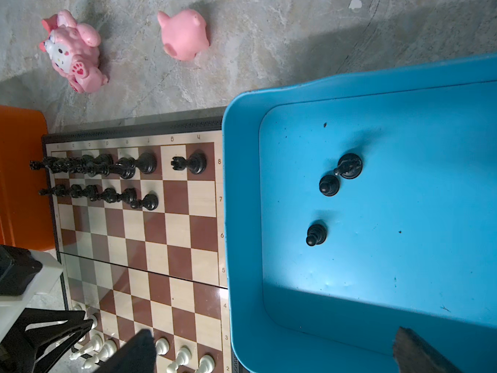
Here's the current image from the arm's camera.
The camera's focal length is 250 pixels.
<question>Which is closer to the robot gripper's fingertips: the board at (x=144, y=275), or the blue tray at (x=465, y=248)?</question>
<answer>The blue tray</answer>
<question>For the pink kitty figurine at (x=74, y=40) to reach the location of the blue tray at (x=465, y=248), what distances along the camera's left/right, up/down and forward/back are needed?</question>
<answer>12.8 in to the right, 7.0 in down and 3.2 in back</answer>
